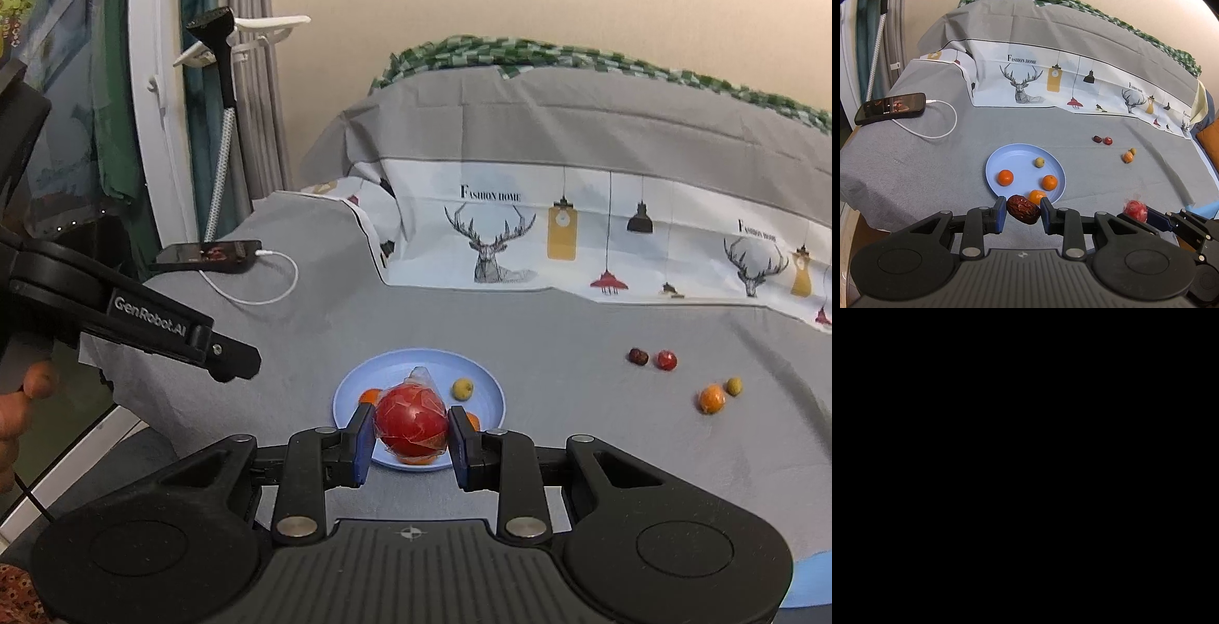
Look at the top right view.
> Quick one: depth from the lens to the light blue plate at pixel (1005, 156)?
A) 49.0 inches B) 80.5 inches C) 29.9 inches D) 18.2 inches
D
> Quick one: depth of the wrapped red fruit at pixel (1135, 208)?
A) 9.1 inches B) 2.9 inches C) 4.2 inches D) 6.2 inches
D
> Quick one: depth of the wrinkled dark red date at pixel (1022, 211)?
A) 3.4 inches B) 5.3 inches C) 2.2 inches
B
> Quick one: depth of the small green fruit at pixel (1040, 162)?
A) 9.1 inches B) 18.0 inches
B
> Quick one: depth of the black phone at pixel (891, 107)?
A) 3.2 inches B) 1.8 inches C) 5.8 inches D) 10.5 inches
D
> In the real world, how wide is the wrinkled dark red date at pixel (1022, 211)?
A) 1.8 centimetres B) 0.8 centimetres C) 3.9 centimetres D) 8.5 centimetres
A
